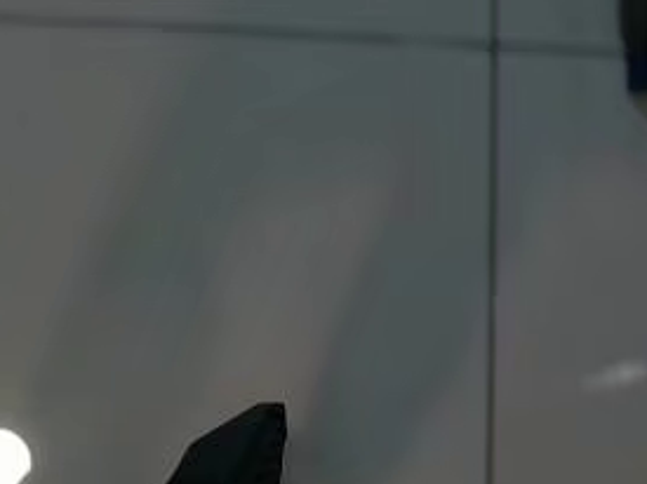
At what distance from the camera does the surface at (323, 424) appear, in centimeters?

I'd estimate 64.0 cm.

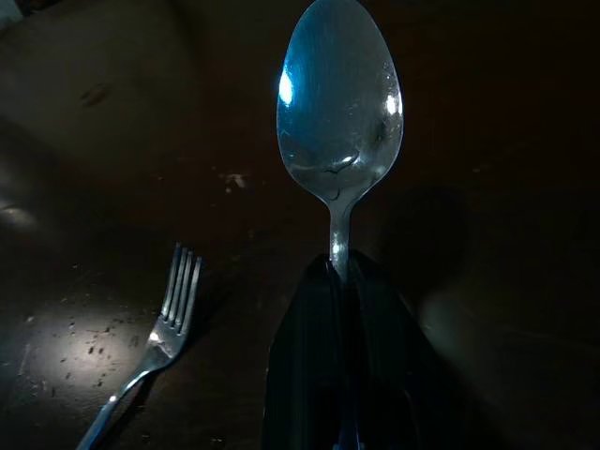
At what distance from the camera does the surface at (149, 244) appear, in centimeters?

I'd estimate 19.0 cm.

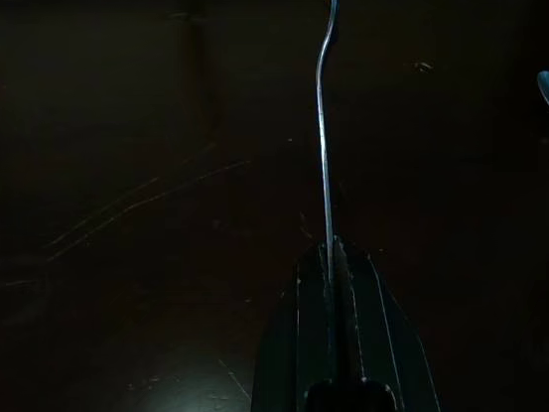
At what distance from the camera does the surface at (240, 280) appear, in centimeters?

I'd estimate 17.3 cm.

